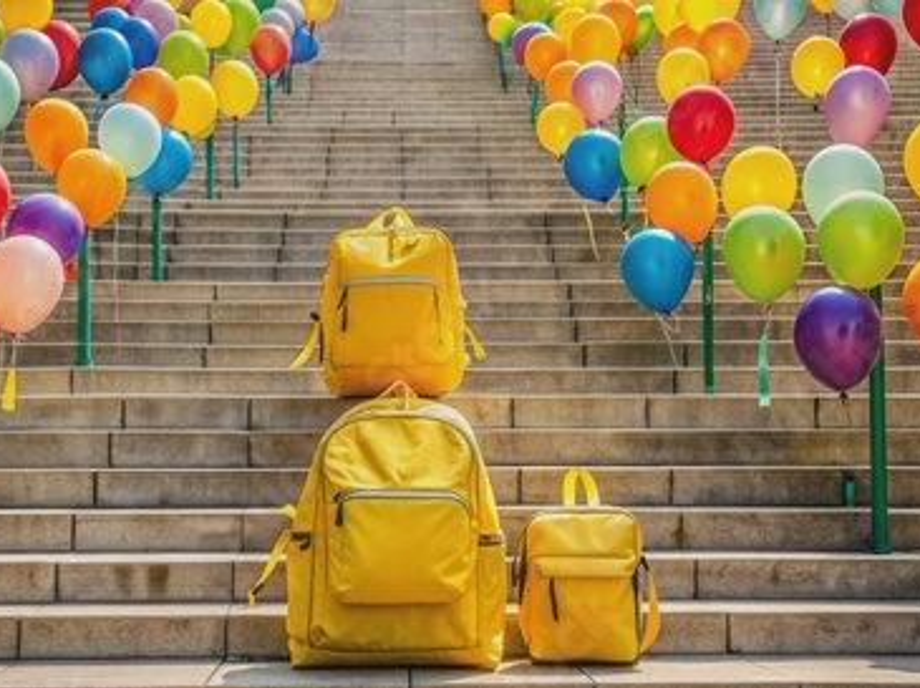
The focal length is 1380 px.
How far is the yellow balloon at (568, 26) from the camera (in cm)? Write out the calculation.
Edges: (580, 7), (561, 40)
True size ≈ 29.2 cm
Size in the image = √((580 − 561)² + (40 − 7)²) = 38 px
Distance from the camera = focal length × true size ÷ size in the image = 1380 × 29.2 ÷ 38 = 1060.4 cm
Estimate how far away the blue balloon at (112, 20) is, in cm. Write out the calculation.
Edges: (92, 16), (128, 18)
True size ≈ 24.2 cm
Size in the image = √((128 − 92)² + (18 − 16)²) = 36 px
Distance from the camera = focal length × true size ÷ size in the image = 1380 × 24.2 ÷ 36 = 927.7 cm
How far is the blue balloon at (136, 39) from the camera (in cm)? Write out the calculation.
Edges: (130, 16), (151, 65)
True size ≈ 35.3 cm
Size in the image = √((151 − 130)² + (65 − 16)²) = 53 px
Distance from the camera = focal length × true size ÷ size in the image = 1380 × 35.3 ÷ 53 = 919.1 cm
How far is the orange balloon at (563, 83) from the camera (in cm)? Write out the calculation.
Edges: (566, 60), (566, 101)
True size ≈ 28.9 cm
Size in the image = 101 − 60 = 41 px
Distance from the camera = focal length × true size ÷ size in the image = 1380 × 28.9 ÷ 41 = 972.7 cm
